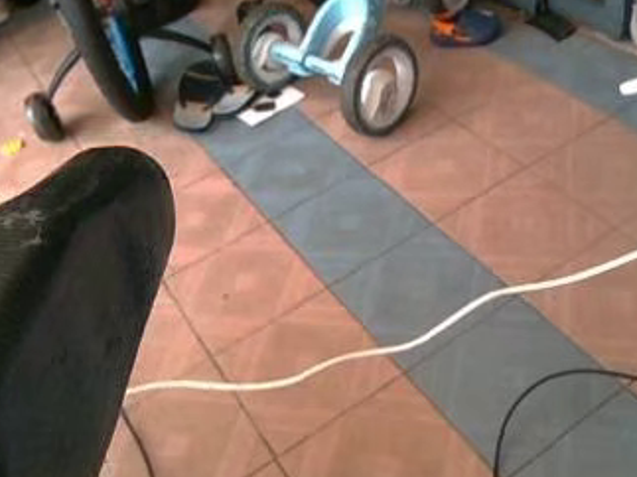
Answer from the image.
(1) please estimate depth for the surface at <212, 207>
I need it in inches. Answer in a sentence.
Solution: The distance from the camera to the surface at <212, 207> is 54.0 in.
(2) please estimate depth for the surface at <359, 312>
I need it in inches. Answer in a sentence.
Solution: The distance from the camera to the surface at <359, 312> is 45.2 in.
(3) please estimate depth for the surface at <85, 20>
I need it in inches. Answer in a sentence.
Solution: The distance from the camera to the surface at <85, 20> is 51.6 in.
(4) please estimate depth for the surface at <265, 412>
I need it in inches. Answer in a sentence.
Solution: The distance from the camera to the surface at <265, 412> is 42.3 in.
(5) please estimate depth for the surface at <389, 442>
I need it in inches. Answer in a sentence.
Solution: The distance from the camera to the surface at <389, 442> is 39.6 in.
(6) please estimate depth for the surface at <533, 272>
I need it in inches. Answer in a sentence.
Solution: The distance from the camera to the surface at <533, 272> is 44.3 in.
